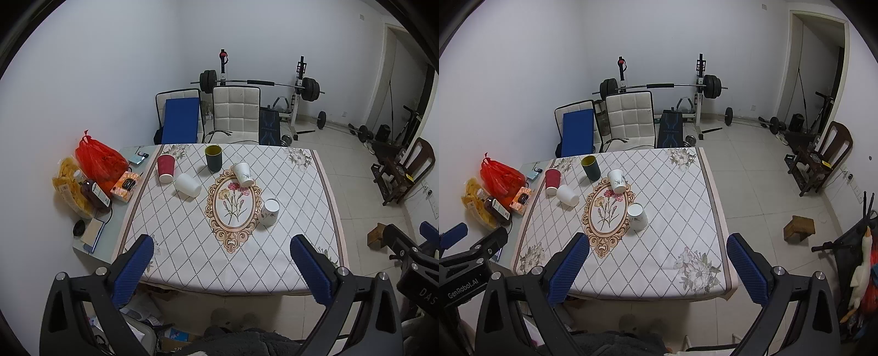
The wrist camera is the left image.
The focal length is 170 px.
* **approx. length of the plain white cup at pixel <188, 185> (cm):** 12
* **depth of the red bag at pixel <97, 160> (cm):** 64
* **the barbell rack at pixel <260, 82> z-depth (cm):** 181
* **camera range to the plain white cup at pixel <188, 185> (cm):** 67
